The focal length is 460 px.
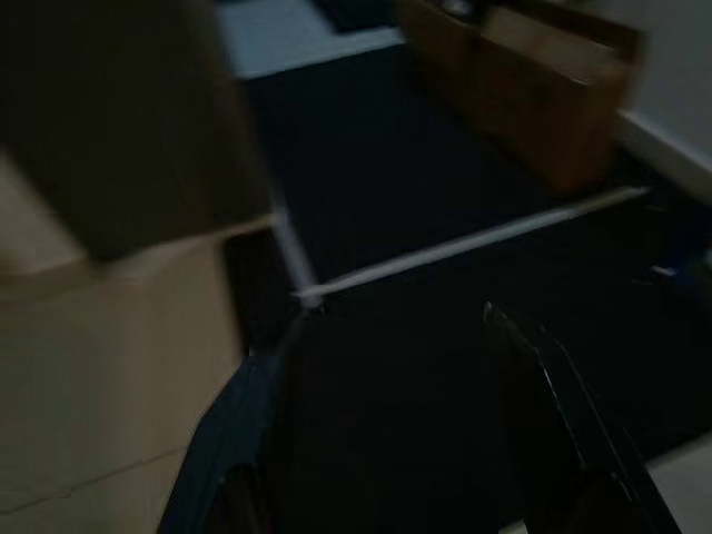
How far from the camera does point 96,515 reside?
790mm

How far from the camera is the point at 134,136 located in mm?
951

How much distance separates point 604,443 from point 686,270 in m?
1.127

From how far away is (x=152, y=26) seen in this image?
2.782ft

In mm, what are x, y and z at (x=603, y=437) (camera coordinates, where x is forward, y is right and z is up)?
(70, 37, -26)

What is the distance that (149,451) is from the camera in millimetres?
834

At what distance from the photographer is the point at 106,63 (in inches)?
33.84

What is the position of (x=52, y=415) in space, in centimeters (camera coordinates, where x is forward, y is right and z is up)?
(88.6, -60.4, -29.1)

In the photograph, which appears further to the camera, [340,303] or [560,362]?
[340,303]

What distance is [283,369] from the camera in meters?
0.084

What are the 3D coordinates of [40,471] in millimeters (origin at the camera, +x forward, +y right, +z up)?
(836, -591, -376)

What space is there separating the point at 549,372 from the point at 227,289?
102.2 centimetres

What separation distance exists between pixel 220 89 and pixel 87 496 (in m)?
0.818

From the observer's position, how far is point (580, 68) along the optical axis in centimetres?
98.5

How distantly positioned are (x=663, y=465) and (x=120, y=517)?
3.020 feet

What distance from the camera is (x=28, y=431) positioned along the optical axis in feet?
2.869

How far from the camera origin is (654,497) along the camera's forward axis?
64 millimetres

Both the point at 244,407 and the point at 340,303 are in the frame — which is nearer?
the point at 244,407

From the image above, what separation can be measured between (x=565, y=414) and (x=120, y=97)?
1.036 metres

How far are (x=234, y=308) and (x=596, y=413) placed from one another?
0.985 m

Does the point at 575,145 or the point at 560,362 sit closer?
the point at 560,362
